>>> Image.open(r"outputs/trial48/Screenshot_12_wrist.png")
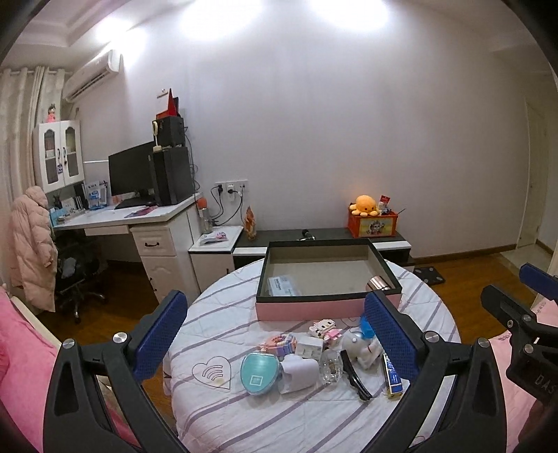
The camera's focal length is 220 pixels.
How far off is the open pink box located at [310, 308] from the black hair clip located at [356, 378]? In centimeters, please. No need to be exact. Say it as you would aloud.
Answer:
Sixteen centimetres
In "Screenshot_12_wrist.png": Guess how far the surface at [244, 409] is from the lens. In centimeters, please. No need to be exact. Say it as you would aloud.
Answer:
Twenty-one centimetres
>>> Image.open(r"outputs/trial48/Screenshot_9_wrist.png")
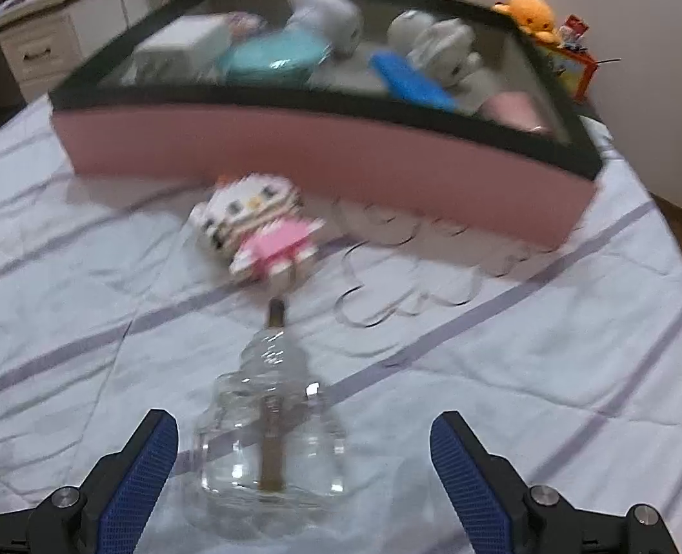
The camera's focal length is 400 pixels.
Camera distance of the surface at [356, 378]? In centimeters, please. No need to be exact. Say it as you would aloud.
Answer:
Fourteen centimetres
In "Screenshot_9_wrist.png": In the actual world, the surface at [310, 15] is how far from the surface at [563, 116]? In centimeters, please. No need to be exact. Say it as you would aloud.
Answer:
Nineteen centimetres
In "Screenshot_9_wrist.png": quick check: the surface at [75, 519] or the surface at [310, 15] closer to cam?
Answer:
The surface at [75, 519]
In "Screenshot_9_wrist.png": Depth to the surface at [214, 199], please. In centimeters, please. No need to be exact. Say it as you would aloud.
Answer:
Fifteen centimetres
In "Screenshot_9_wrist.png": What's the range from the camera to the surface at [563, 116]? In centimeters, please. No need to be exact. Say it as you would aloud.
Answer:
Nineteen centimetres
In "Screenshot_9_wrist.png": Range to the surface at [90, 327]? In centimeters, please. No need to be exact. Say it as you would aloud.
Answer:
Fourteen centimetres
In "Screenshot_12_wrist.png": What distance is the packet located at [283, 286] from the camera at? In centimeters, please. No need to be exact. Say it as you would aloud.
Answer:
Forty-three centimetres
